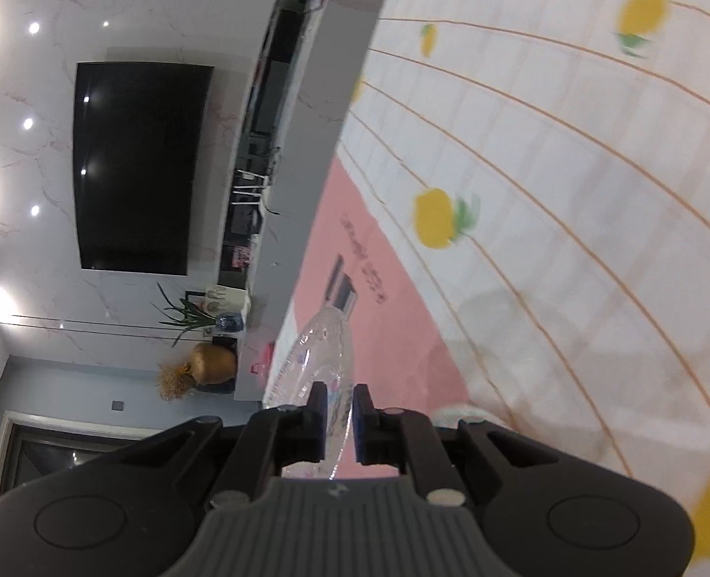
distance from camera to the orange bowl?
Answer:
No orange bowl in view, so I can't say.
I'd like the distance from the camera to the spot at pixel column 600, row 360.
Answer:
0.139 m
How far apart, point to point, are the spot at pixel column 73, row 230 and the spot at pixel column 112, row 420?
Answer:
1.426 m
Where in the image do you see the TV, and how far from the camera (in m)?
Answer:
column 139, row 168, 1.486 m
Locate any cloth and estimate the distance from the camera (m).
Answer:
column 384, row 330, 0.334 m
